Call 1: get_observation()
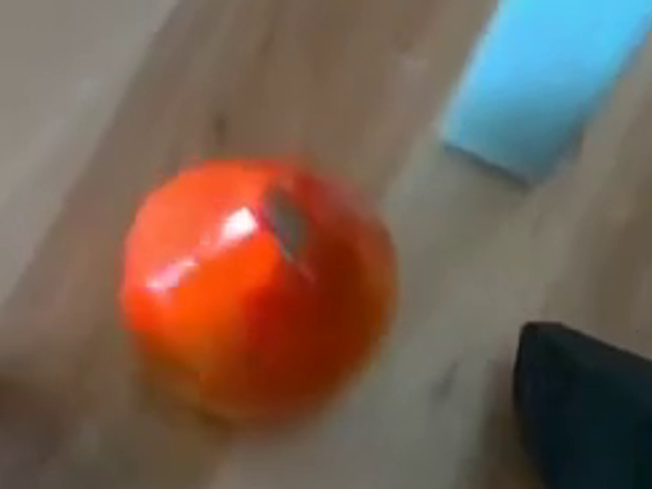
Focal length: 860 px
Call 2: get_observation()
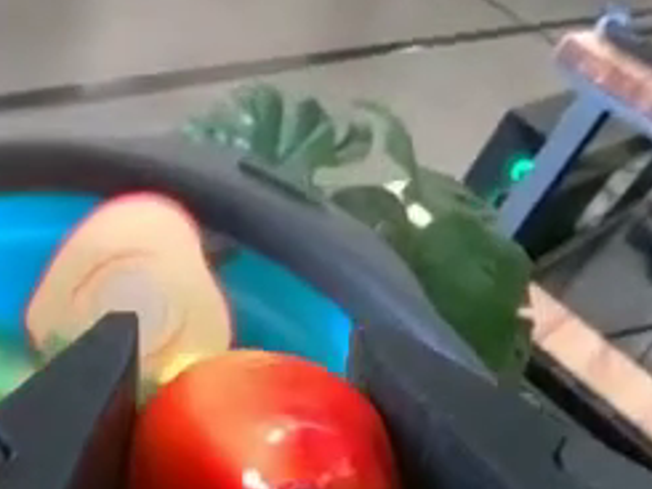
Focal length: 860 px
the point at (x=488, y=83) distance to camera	3.86 meters
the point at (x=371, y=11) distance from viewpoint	4.08 meters
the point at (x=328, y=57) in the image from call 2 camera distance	3.39 meters
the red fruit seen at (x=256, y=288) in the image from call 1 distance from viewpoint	0.09 meters
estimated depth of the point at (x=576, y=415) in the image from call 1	0.10 meters
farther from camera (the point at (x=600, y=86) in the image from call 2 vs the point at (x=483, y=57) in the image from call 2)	The point at (x=483, y=57) in the image from call 2
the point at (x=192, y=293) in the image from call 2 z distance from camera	0.24 meters
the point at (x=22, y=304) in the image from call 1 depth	0.11 meters
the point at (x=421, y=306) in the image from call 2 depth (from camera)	0.26 meters
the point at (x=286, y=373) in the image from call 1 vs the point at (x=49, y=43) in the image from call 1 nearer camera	The point at (x=286, y=373) in the image from call 1
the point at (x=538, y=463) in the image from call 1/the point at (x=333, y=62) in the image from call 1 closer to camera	The point at (x=538, y=463) in the image from call 1
